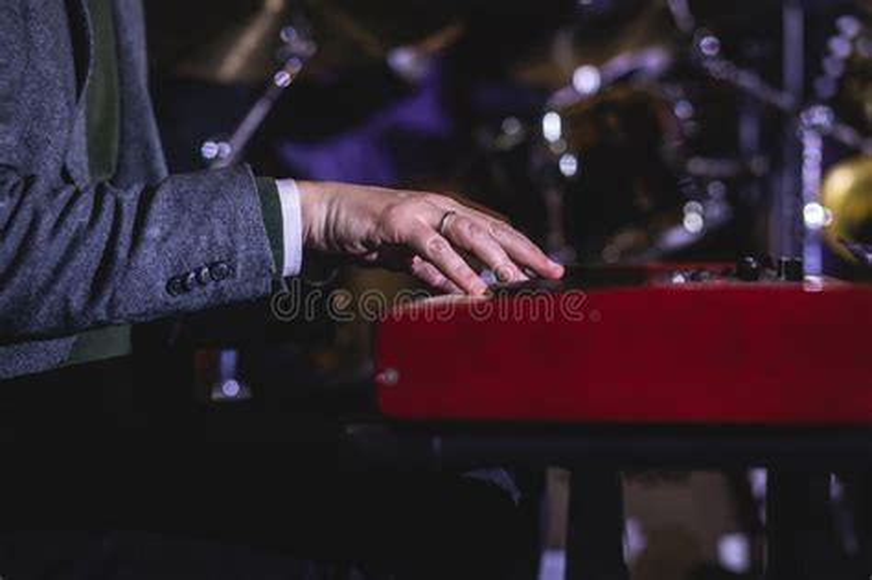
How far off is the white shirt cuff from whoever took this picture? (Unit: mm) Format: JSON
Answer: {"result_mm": 1055}
